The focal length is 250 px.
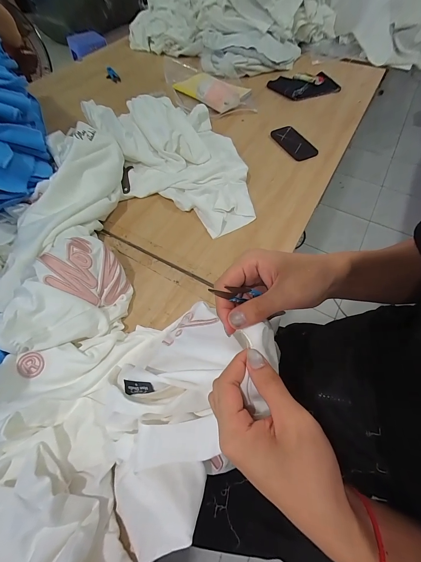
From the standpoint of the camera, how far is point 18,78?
573 mm

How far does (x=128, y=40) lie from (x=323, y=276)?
5.258 feet

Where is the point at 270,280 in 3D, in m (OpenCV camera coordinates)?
(0.062, -0.001, 0.255)

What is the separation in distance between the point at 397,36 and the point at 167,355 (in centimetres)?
157.6

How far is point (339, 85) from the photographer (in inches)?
36.45

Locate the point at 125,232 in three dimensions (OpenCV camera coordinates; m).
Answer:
(-0.201, -0.114, 0.583)

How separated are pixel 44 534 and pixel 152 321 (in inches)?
11.61

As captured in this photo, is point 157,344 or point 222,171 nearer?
point 157,344

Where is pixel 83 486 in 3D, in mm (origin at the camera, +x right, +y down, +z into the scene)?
(-170, 276, 330)

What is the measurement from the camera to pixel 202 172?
65.3 cm

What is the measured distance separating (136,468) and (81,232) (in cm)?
42.9

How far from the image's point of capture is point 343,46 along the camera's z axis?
106.1cm

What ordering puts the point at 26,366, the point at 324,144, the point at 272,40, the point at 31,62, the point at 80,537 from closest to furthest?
the point at 80,537
the point at 26,366
the point at 324,144
the point at 272,40
the point at 31,62

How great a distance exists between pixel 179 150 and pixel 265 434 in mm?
692

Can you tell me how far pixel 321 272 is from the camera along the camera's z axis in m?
0.25

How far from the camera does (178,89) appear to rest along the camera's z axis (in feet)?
3.10

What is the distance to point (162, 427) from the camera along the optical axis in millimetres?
314

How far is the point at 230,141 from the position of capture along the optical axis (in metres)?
0.73

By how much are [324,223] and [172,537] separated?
71.54 inches

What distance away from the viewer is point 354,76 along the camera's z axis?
0.95m

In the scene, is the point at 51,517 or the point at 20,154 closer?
the point at 51,517

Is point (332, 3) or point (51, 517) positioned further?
point (332, 3)

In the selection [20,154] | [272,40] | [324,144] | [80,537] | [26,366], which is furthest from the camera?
[272,40]
